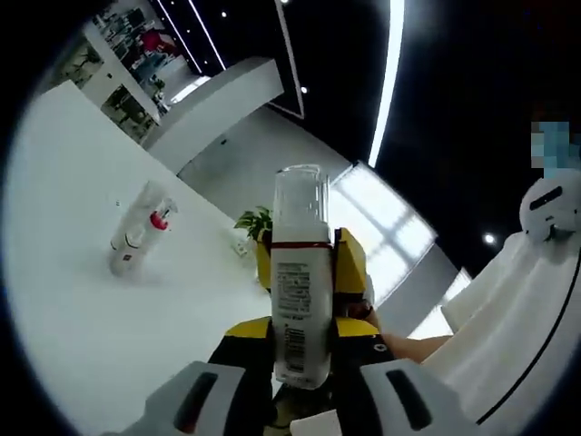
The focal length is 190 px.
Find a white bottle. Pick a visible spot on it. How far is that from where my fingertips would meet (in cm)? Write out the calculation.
Where the fingertips would meet: pixel (295, 304), depth ≈ 12.4 cm
White bottle: pixel (299, 292), depth ≈ 9.0 cm
Forward = object depth - fingertip depth = 9.0 - 12.4 = -3.4 cm
Right of the fingertips ≈ 0.2 cm
Down from the fingertips ≈ -2.0 cm
Total distance = sqrt(forward^2 + right^2 + down^2) = sqrt((-3.4)^2 + 0.2^2 + (-2.0)^2) = 3.9 cm
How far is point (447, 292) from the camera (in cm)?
219.8
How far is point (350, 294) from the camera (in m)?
0.112
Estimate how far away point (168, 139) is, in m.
1.917
